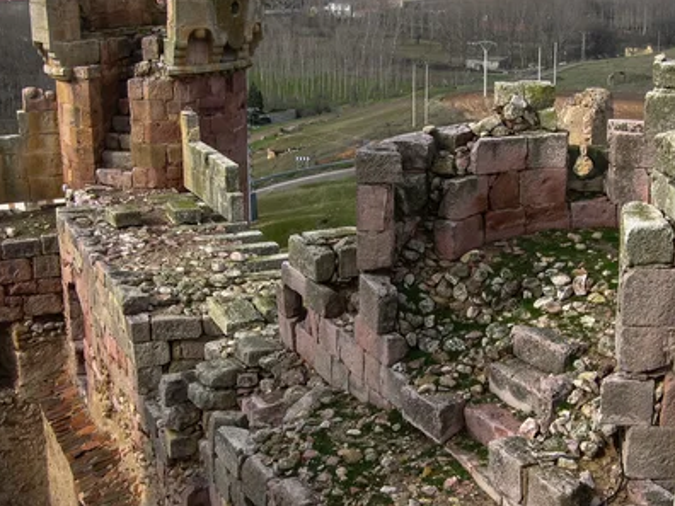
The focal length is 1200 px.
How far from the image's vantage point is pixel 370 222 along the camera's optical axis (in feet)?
29.1

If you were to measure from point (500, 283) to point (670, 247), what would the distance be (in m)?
2.40

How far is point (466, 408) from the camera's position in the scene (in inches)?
317

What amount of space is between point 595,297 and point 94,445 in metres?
7.64

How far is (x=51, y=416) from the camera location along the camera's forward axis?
15528mm

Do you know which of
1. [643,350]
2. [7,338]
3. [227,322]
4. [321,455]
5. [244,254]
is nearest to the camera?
[643,350]

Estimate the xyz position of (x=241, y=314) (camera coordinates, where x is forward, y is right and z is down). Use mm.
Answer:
(11423, -911, 582)

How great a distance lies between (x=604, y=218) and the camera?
964cm

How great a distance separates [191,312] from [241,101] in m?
5.97

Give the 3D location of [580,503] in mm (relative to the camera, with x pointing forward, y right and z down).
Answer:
(6749, 1383, 1428)

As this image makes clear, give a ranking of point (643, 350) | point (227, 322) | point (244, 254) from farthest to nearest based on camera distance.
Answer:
point (244, 254) > point (227, 322) > point (643, 350)

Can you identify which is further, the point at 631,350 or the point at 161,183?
the point at 161,183

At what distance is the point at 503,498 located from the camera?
727 cm

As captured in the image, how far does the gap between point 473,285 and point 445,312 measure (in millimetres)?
292

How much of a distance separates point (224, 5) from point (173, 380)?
703 cm

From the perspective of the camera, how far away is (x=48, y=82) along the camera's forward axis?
218ft

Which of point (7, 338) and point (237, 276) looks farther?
point (7, 338)

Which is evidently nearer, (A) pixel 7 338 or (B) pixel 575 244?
(B) pixel 575 244

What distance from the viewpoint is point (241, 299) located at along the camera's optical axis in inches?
471

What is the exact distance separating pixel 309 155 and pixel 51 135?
38.2 m

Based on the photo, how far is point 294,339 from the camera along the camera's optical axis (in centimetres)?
1013

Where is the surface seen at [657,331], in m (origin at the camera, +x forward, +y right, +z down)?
(6.64, 1.79, 0.44)

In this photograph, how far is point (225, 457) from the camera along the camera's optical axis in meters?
8.79
